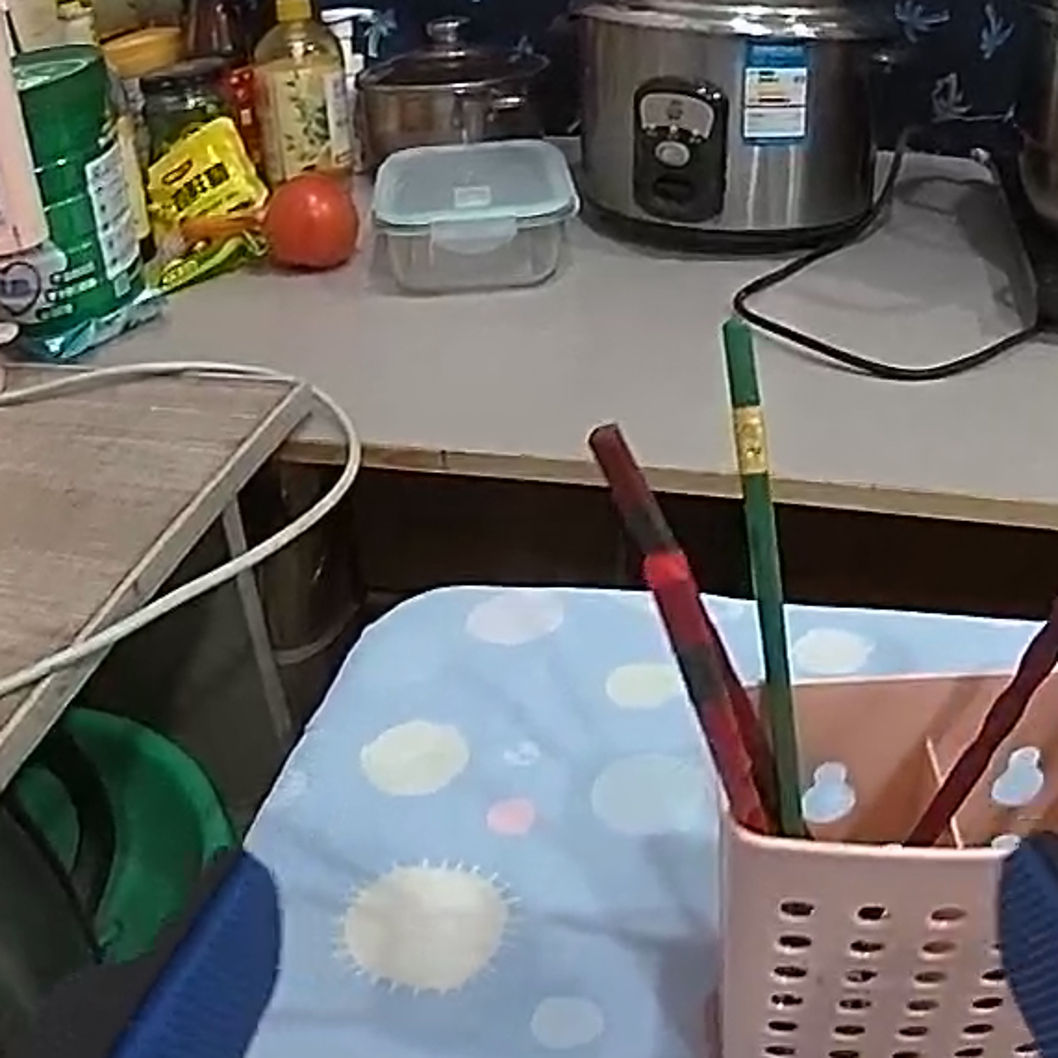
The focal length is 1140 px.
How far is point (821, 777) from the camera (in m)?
0.323
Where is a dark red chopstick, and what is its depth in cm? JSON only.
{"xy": [695, 647], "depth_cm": 20.5}
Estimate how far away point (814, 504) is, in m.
0.605
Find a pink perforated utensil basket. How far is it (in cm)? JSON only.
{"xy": [860, 1016], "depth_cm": 29.7}
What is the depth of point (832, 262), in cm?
87.0
